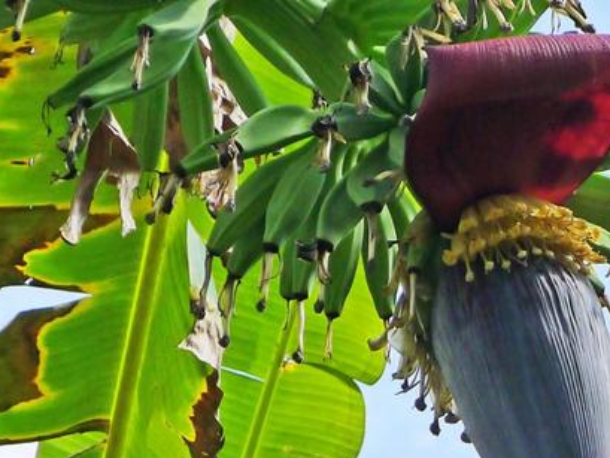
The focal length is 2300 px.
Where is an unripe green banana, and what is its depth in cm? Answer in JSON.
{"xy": [254, 137], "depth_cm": 155.5}
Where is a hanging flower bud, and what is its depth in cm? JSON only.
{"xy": [519, 273], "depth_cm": 149.1}
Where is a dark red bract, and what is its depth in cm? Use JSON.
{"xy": [519, 118], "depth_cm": 147.1}
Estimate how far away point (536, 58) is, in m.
1.442
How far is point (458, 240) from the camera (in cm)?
151.6
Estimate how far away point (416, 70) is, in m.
1.594
